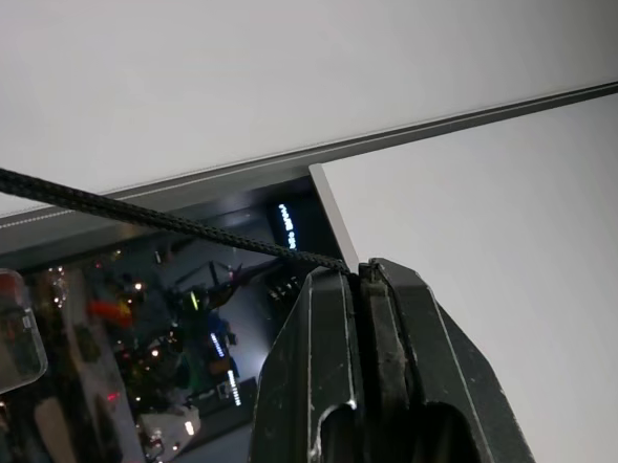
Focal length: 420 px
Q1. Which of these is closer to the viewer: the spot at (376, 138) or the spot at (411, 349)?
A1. The spot at (411, 349)

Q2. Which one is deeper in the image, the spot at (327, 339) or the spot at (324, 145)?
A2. The spot at (324, 145)

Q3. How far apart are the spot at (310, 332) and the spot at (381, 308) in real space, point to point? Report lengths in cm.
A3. Around 1.4cm

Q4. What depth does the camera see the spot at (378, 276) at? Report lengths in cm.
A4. Around 8.4cm

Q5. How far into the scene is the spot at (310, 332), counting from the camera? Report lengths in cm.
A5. Around 6.9cm

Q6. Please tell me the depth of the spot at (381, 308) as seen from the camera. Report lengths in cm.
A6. Around 7.4cm

